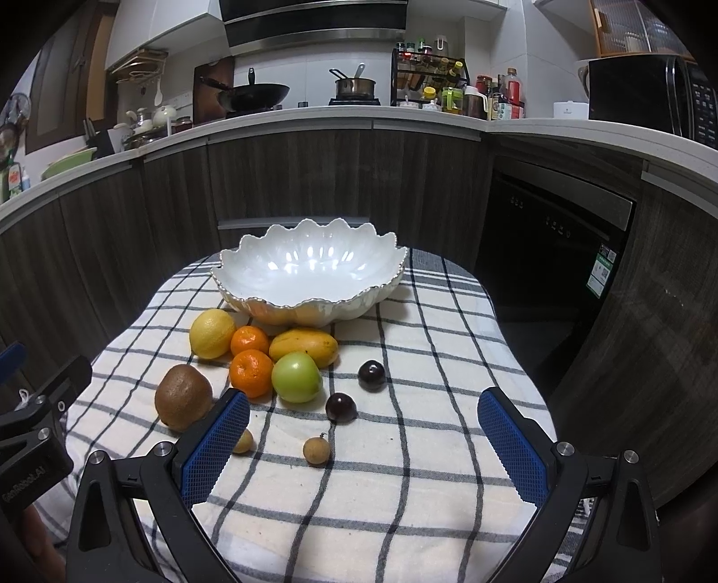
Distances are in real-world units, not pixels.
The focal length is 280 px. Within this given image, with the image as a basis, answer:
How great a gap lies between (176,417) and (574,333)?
0.612 meters

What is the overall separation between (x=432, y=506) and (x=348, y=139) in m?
0.919

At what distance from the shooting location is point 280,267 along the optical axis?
0.469 meters

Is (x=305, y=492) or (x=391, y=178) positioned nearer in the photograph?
(x=305, y=492)

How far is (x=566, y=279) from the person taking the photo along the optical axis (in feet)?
1.438

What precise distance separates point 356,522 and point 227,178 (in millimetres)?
1040

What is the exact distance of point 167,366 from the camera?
0.275 meters

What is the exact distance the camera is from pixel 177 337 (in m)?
0.322

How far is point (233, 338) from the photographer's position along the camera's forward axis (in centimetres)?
28.6

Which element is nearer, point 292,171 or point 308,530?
point 308,530

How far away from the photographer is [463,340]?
0.337 meters

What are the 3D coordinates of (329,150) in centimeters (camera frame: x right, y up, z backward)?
(-11.0, 51.2, -78.6)

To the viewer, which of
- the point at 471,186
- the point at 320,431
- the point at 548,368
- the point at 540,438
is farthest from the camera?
the point at 471,186

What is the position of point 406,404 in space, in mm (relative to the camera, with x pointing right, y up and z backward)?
(42, -93, -256)

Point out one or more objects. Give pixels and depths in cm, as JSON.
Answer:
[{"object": "checked cloth", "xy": [382, 501], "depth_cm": 17.4}, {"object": "green apple", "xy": [296, 377], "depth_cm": 23.4}, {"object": "mango", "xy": [304, 345], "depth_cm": 27.9}, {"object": "white scalloped bowl", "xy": [310, 272], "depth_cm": 46.9}, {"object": "lemon", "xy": [212, 334], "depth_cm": 27.4}]

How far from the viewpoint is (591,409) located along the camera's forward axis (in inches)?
13.05

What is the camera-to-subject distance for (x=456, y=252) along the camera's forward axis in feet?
3.190

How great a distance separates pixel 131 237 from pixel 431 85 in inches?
58.12
